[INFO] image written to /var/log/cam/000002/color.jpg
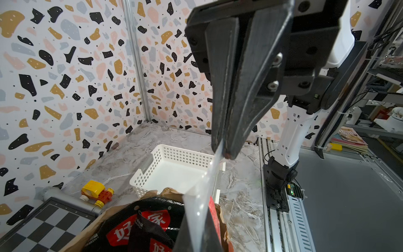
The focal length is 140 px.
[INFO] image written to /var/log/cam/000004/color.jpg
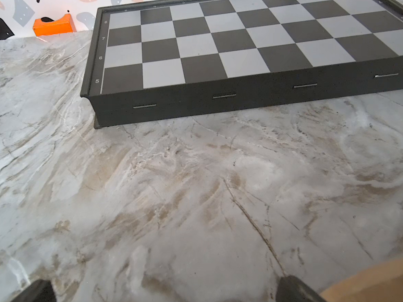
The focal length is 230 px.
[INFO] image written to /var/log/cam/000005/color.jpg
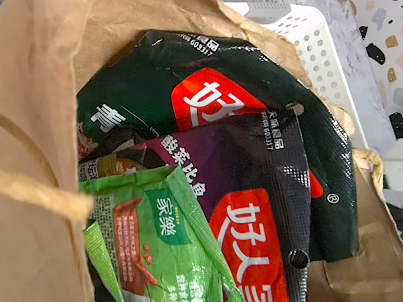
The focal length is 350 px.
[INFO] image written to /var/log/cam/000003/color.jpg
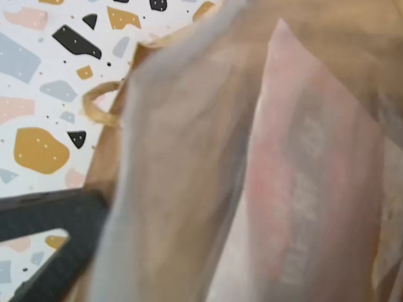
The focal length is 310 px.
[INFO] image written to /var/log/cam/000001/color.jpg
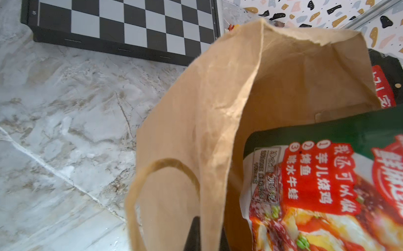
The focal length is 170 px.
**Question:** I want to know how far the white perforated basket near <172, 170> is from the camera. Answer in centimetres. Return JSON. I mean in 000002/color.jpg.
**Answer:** {"value_cm": 61.3}

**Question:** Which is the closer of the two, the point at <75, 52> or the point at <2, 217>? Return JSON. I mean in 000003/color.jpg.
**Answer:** {"value": "point at <2, 217>"}

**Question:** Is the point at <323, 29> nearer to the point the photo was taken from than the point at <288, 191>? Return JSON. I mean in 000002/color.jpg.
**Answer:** {"value": true}

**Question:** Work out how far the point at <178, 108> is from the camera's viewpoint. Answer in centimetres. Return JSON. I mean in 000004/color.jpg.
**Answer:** {"value_cm": 23.0}

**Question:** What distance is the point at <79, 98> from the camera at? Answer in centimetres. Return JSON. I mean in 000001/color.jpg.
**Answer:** {"value_cm": 30.4}

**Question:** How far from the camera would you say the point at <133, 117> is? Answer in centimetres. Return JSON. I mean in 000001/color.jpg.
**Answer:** {"value_cm": 33.4}

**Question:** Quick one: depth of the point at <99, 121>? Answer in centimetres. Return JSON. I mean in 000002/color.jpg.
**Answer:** {"value_cm": 65.0}

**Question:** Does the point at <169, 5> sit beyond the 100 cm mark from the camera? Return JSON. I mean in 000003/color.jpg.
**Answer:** {"value": false}

